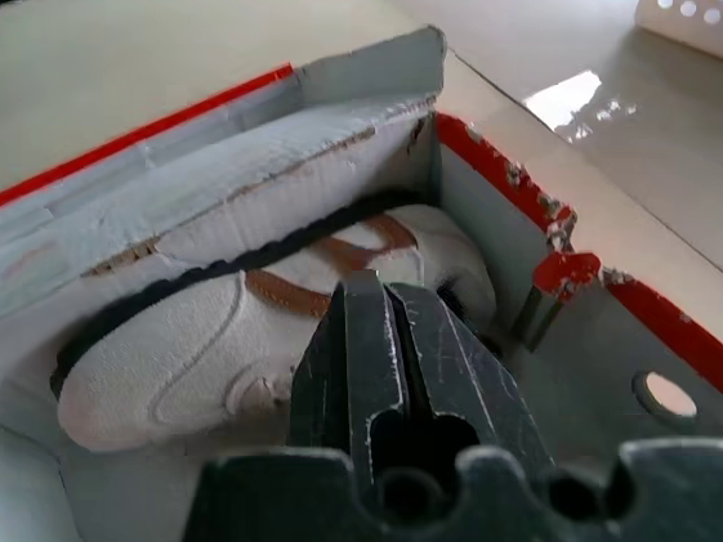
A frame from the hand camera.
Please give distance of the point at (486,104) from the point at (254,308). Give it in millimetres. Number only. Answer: 194
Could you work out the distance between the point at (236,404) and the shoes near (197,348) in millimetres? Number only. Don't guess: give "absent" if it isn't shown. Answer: 20
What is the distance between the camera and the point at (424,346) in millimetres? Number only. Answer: 72
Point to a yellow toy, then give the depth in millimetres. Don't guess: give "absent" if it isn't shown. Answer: absent
